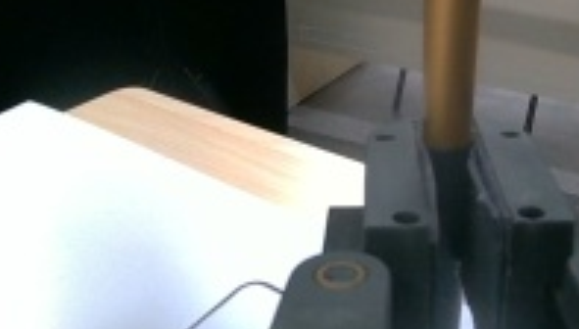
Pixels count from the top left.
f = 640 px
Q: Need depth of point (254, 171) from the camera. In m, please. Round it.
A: about 0.52 m
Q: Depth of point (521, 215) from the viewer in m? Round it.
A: about 0.08 m
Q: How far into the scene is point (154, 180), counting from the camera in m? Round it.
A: about 0.48 m
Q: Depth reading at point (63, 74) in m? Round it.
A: about 1.53 m
